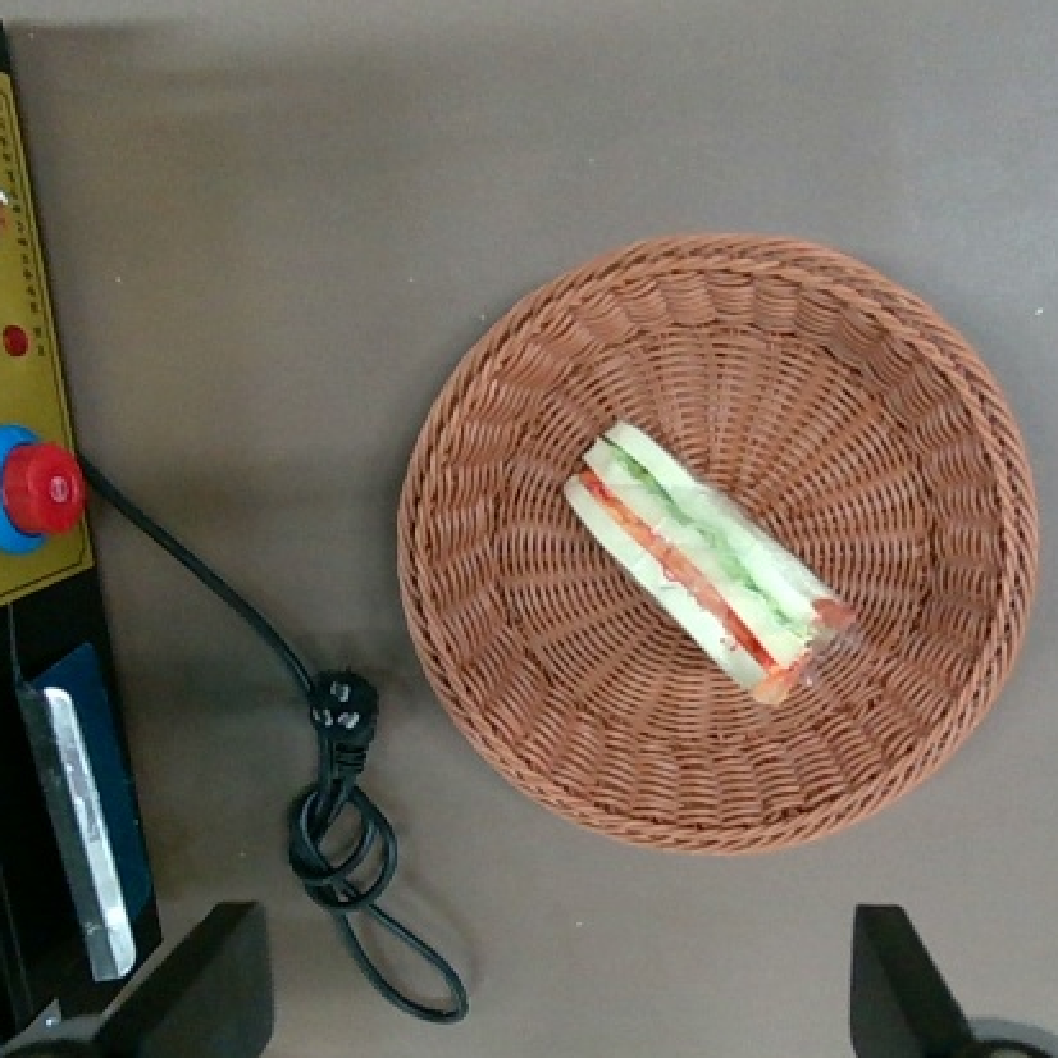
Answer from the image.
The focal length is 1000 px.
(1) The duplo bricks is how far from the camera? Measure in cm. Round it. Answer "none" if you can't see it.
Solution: none
(2) Give a pixel on the sandwich, and its distance along the optical axis in cm. Answer "none" if you can't see it.
Solution: (710, 562), 42 cm
(3) Point to the basket, then give the depth in cm. Answer "none" if you can't see it.
Solution: (482, 641), 50 cm
